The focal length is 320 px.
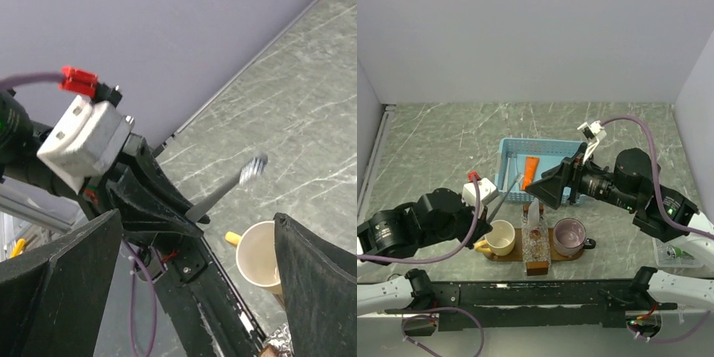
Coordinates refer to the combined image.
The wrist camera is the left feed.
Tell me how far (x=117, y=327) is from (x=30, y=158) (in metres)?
0.460

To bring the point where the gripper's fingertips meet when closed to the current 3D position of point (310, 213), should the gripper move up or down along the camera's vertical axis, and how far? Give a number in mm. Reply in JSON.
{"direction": "down", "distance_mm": 39}

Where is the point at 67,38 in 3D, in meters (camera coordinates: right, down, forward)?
(-0.213, -0.269, 0.639)

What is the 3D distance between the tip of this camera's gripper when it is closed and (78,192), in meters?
0.128

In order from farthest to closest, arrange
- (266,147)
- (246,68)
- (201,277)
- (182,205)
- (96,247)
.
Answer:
(246,68) → (266,147) → (201,277) → (182,205) → (96,247)

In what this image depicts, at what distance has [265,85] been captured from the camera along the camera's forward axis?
69.8cm

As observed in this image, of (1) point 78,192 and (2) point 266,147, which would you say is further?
(2) point 266,147

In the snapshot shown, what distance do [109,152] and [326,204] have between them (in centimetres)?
40.5

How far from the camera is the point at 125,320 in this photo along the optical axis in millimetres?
623

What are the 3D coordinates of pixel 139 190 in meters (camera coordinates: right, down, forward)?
(-0.031, 0.009, 0.270)

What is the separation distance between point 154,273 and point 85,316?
0.538 m

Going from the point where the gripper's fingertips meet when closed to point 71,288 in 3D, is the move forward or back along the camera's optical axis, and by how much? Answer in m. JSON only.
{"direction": "back", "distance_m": 0.049}

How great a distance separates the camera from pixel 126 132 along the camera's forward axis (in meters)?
0.215

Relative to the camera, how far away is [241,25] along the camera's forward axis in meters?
0.754

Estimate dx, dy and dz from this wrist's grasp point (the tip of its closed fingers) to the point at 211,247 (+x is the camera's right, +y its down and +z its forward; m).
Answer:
(0.052, 0.108, 0.440)

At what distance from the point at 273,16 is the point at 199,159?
407 mm

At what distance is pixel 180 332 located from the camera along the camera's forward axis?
540 mm

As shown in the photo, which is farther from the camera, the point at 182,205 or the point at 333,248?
the point at 182,205

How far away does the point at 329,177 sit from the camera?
0.511 metres

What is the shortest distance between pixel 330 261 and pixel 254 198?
50.6 centimetres

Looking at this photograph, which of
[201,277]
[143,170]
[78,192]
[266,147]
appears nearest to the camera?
[78,192]

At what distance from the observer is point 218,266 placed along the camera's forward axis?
563mm

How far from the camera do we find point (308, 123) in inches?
23.05

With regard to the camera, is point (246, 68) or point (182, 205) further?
point (246, 68)

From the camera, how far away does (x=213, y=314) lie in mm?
524

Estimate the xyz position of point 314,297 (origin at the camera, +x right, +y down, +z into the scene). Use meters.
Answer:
(0.038, 0.033, 0.087)

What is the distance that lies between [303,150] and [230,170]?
5.81 inches
